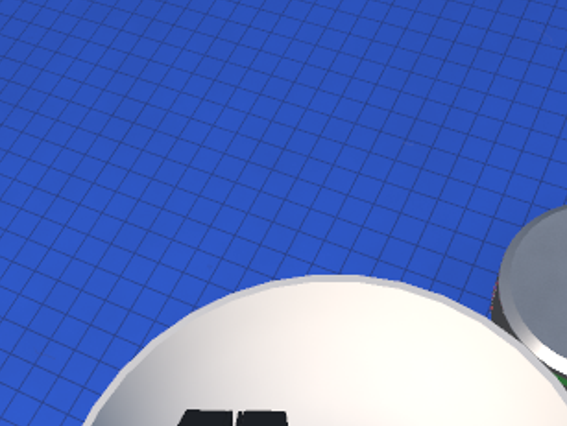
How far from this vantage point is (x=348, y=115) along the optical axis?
420 millimetres

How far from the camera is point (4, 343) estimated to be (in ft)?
1.212

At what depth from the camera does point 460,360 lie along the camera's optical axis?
29.2 centimetres

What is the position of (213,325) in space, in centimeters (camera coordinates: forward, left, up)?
(29.4, 2.7, -4.3)

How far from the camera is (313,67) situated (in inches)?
17.33

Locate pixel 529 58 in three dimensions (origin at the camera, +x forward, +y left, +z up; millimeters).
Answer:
(427, -132, 82)

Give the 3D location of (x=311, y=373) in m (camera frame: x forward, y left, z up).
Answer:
(0.317, -0.011, -0.067)

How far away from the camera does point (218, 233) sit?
1.278ft

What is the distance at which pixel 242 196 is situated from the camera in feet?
1.311

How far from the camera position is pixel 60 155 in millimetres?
427

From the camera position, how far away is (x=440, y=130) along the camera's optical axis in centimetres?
40.8

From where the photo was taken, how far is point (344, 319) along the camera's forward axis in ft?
0.998
